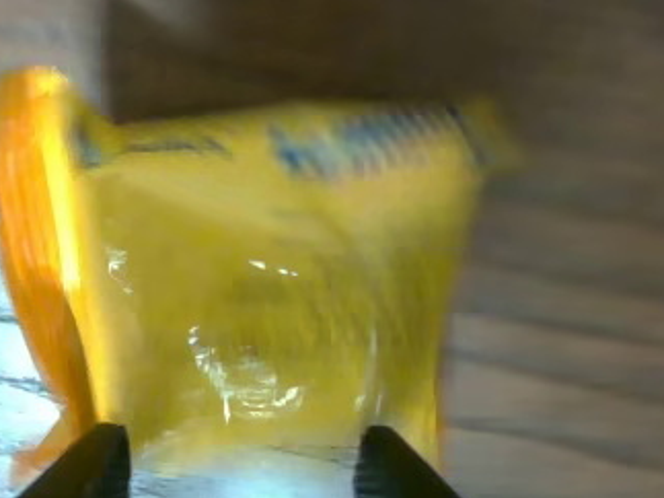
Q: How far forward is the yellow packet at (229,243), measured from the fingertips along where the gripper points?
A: The yellow packet at (229,243) is 27 mm ahead.
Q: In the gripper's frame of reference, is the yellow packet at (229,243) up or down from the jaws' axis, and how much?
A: Go 20 mm up.
